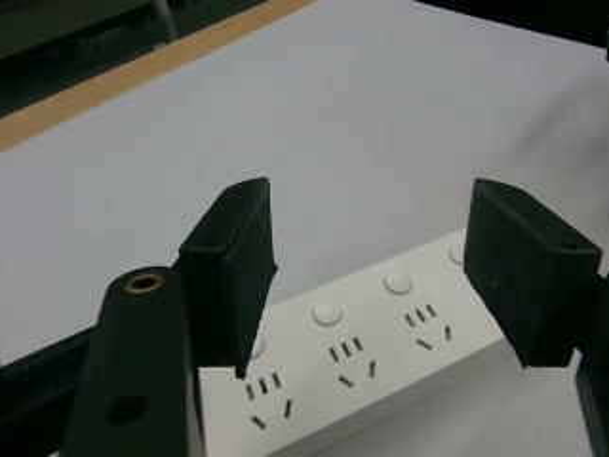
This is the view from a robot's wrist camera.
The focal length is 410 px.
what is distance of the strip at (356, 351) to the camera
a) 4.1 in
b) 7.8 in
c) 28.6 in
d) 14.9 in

b)

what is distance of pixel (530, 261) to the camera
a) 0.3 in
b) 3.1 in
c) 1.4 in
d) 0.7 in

b)

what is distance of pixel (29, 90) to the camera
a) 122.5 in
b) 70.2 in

b)

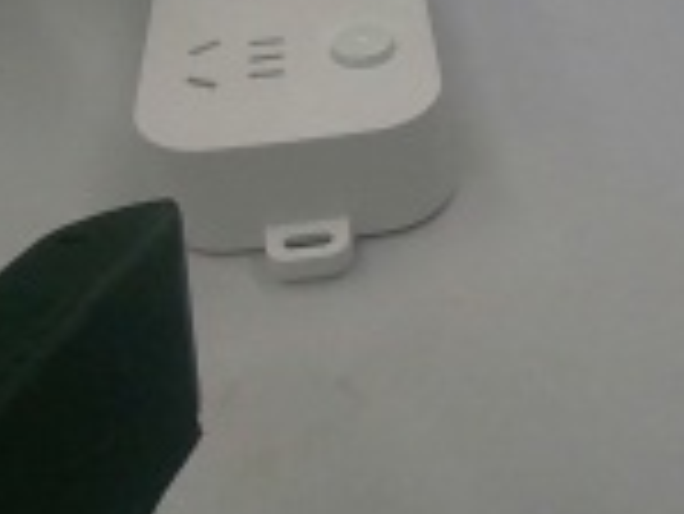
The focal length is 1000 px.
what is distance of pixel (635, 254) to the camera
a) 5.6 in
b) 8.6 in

b)

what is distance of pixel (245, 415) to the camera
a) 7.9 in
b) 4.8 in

a)

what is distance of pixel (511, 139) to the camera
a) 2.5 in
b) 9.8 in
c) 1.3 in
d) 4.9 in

b)

